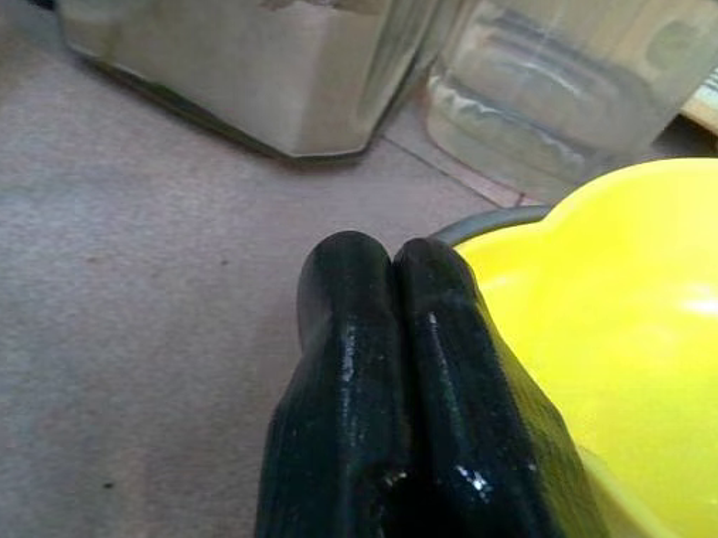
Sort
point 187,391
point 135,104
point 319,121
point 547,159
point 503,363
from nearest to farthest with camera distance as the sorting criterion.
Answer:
point 503,363, point 187,391, point 319,121, point 135,104, point 547,159

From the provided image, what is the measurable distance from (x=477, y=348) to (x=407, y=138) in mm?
148

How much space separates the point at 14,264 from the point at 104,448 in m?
0.051

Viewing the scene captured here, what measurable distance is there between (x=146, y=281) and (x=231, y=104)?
5.6 cm

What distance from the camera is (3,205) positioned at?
14.2 cm

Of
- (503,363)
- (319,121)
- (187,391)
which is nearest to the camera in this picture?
(503,363)

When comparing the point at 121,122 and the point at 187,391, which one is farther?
the point at 121,122

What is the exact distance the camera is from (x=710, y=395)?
15.6 cm

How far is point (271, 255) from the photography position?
156 mm

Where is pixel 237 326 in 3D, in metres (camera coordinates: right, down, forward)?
(-0.030, 0.014, 0.140)

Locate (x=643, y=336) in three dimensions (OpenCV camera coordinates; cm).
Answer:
(8.0, 1.9, 16.2)

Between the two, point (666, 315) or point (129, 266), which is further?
point (666, 315)

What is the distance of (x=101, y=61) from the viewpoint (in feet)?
0.569

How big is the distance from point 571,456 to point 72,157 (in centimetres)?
14.9

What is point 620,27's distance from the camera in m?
0.187

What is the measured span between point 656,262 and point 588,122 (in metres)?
0.065

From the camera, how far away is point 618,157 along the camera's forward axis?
0.209 m

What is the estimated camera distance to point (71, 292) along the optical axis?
133mm

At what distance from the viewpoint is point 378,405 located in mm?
61

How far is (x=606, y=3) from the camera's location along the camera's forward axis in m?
0.178

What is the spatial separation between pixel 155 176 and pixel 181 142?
1.7 centimetres

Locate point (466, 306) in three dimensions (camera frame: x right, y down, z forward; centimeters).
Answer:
(1.4, 0.5, 7.3)
